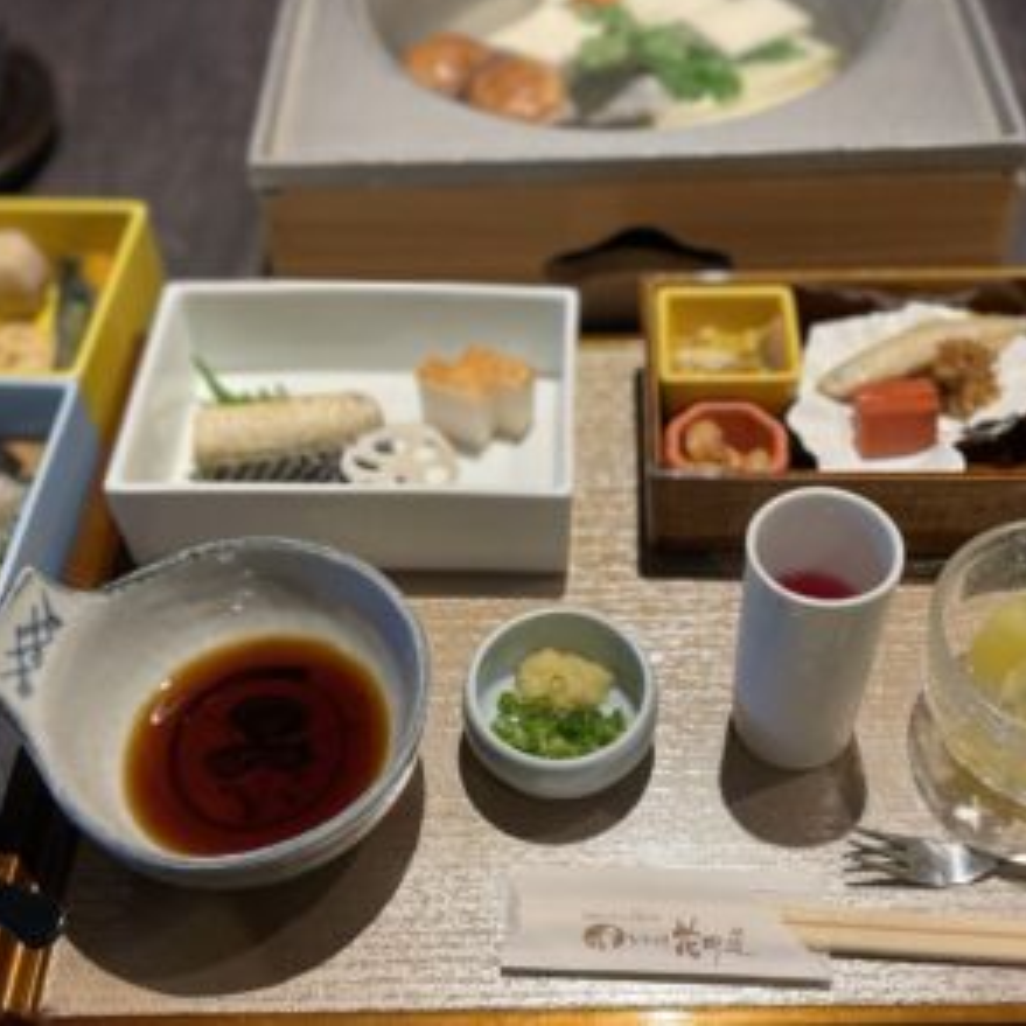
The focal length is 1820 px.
The physical length of the rectangular white plate located at (376, 365) comes to roughly 0.16 m.
The distance between the lens and the wooden chopstick located at (1024, 943) is 0.52 m.
